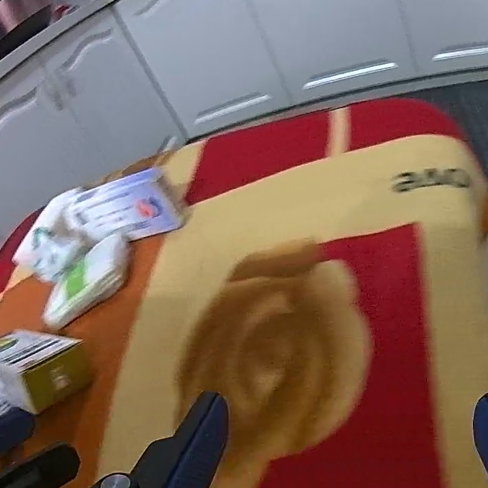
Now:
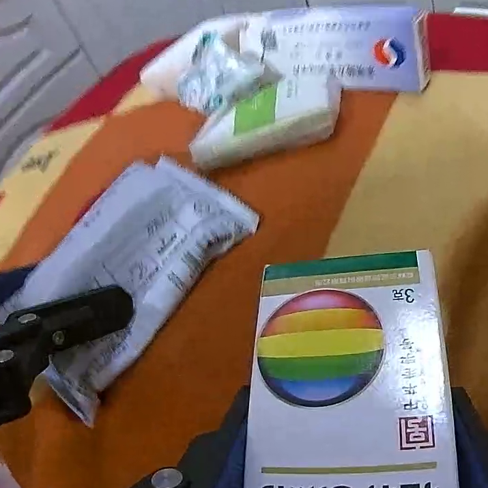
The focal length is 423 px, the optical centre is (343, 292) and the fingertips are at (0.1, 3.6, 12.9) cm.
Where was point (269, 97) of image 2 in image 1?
[83, 267]
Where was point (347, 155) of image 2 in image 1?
[133, 297]
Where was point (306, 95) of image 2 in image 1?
[100, 261]
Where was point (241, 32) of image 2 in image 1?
[65, 214]
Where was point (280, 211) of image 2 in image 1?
[96, 349]
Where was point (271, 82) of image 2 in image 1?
[90, 248]
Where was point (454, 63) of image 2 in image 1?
[206, 191]
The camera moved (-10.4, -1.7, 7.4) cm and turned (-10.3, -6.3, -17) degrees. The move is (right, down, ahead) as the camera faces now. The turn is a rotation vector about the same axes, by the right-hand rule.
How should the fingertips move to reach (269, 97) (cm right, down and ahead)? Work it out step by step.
Same point in image 1: (83, 267)
Lens distortion: too large to triangulate
Depth by eye ≈ 20.4 cm
Right of the camera ≈ -3.9 cm
Down from the camera ≈ -10.3 cm
From the fingertips = (right, down, depth) − fingertips = (-3.9, -10.3, 20.4) − (0.1, 3.6, 12.9) = (-4.0, -13.9, 7.5) cm
Would closing now pinch that exact spot? no
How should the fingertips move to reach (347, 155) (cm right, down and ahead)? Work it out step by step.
Same point in image 1: (133, 297)
Lens distortion: too large to triangulate
Depth by eye ≈ 19.5 cm
Right of the camera ≈ 0.2 cm
Down from the camera ≈ -6.5 cm
From the fingertips = (right, down, depth) − fingertips = (0.2, -6.5, 19.5) − (0.1, 3.6, 12.9) = (0.1, -10.1, 6.6) cm
Would closing now pinch that exact spot? no
